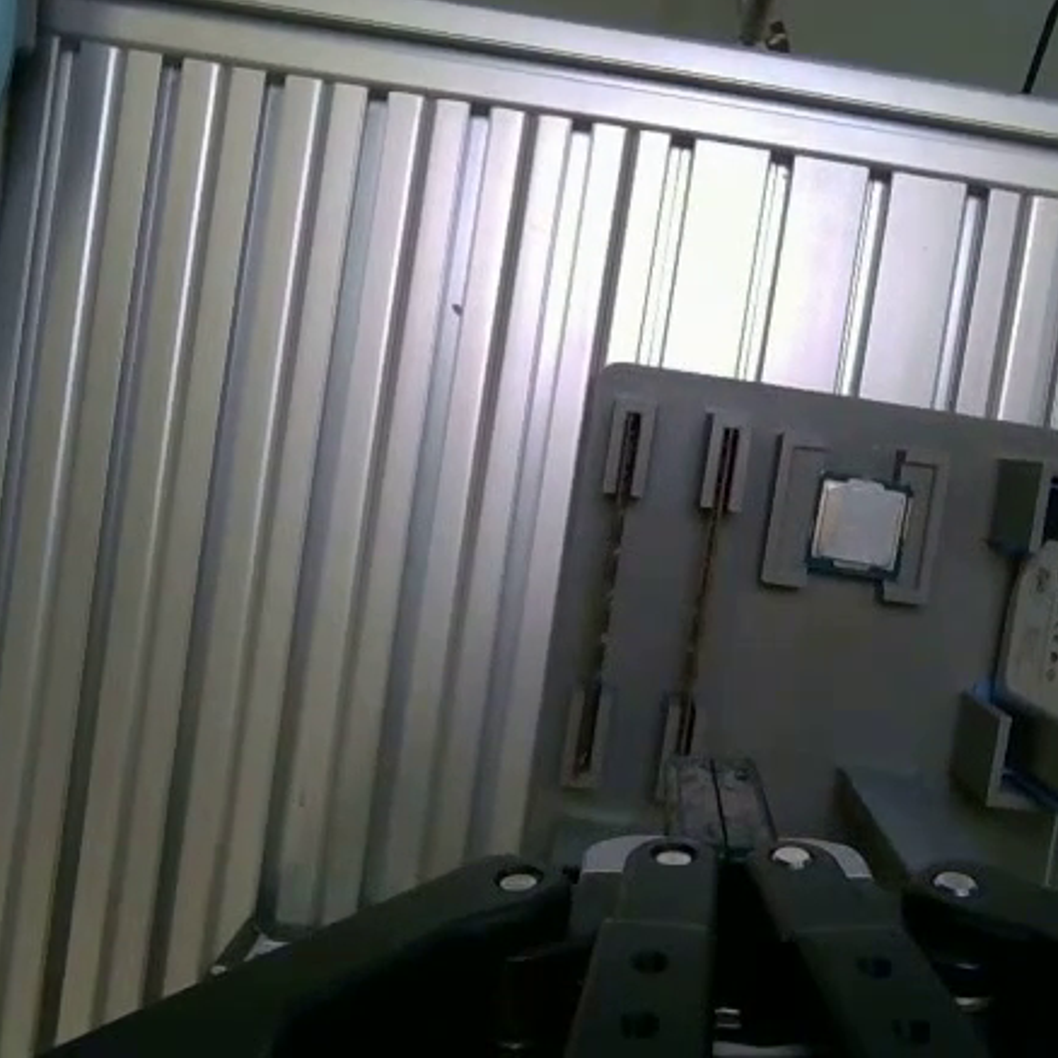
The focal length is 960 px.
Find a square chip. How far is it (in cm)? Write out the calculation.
Position in the image: (856, 522)
Endpoints: (851, 574), (868, 479)
Span in pixels = sqrt((868 - 851)^2 + (574 - 479)^2) = 97 px
Physical span ≈ 3.7 cm
Distance from the camera = focal length * physical span / span in pixels = 960 * 3.7 / 97 = 36.6 cm
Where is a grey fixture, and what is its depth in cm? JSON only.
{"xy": [882, 699], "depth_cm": 37.5}
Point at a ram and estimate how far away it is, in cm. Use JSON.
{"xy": [701, 600], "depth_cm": 36.7}
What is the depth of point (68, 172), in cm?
36.5
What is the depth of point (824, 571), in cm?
37.1
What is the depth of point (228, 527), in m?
0.372
